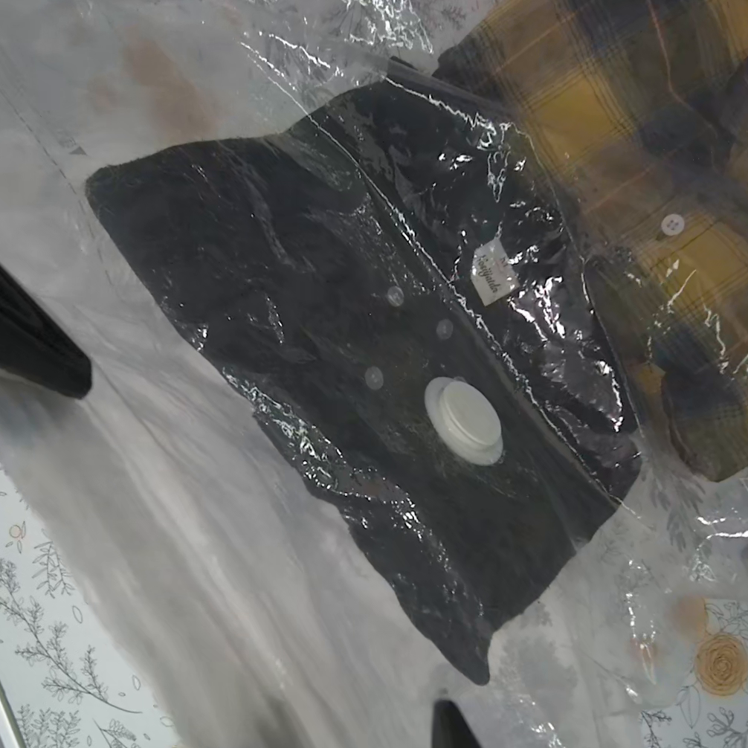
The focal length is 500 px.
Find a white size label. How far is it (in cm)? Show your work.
Position in the image: (495, 282)
Edges: (479, 247), (503, 297)
Size in the image = sqrt((503 - 479)^2 + (297 - 247)^2) = 55 px
Real size ≈ 3.1 cm
Depth = focal length * real size / size in the image = 500 * 3.1 / 55 = 28.2 cm
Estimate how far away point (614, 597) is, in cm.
34.0
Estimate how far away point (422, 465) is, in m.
0.269
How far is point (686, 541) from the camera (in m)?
0.344
